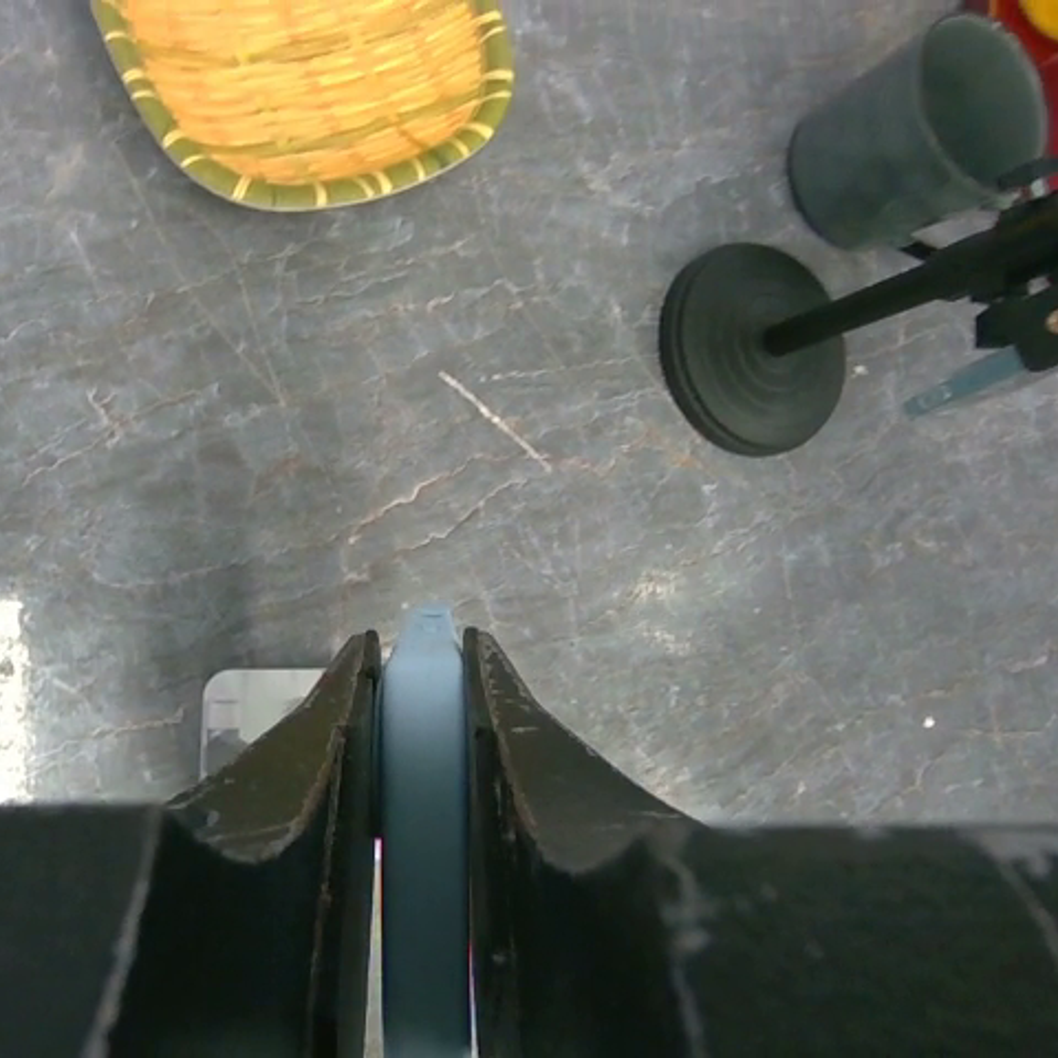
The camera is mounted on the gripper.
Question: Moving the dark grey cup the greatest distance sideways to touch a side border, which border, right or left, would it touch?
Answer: left

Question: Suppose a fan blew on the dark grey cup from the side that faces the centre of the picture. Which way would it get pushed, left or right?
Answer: right

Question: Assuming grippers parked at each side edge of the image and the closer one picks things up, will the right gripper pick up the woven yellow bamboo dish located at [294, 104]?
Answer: no

